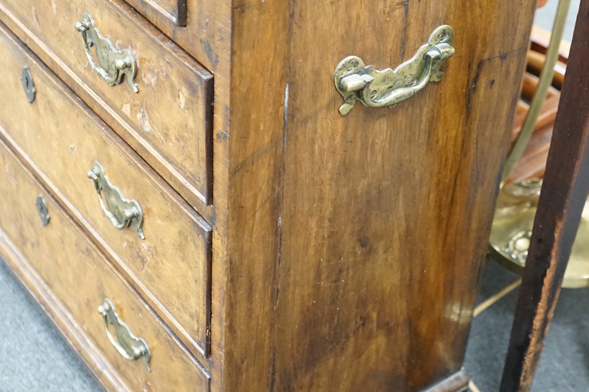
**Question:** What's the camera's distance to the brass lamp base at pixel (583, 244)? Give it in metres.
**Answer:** approx. 2.17 metres

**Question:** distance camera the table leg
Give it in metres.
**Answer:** approx. 1.63 metres

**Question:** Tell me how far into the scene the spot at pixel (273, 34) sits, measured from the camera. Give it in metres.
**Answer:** approx. 1.40 metres

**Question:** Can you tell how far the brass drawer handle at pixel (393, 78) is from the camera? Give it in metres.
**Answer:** approx. 1.52 metres

